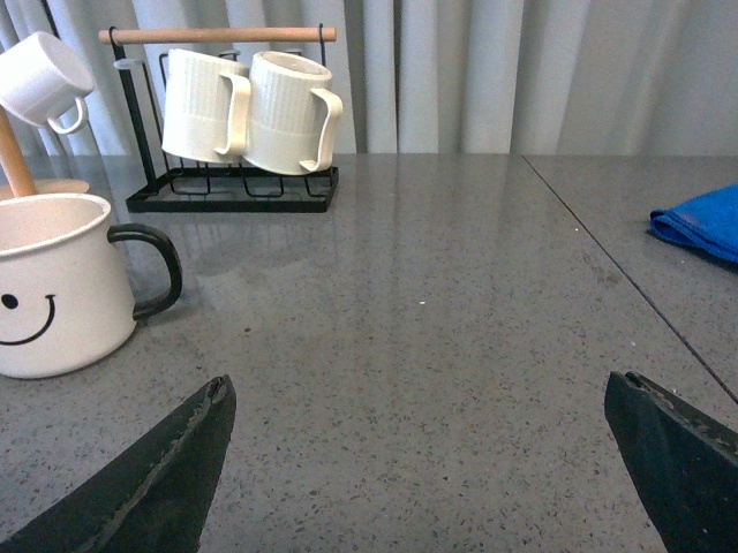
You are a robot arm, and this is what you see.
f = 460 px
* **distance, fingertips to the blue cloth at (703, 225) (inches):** 16.4
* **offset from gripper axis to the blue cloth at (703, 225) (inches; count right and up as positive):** 11.1, -3.4
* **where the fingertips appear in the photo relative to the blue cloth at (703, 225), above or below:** below
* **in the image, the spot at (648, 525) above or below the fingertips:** below
